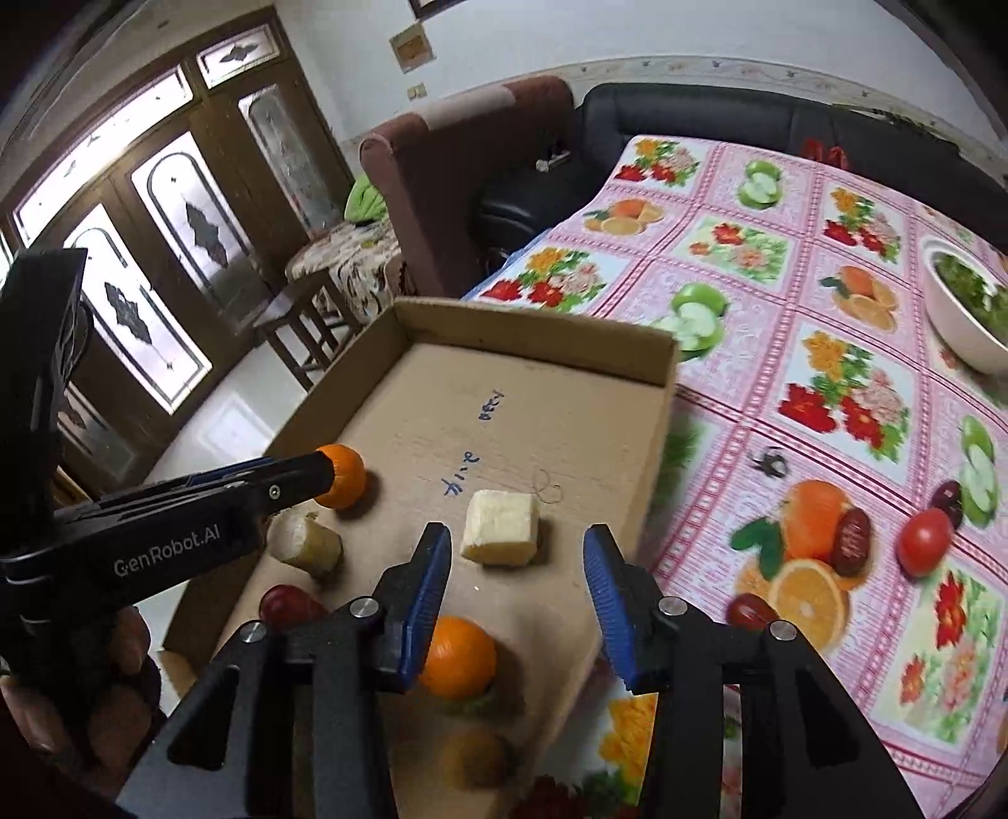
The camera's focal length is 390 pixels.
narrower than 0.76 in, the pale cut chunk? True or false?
false
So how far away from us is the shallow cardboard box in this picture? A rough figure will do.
9 in
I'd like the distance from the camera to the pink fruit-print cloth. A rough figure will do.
9 in
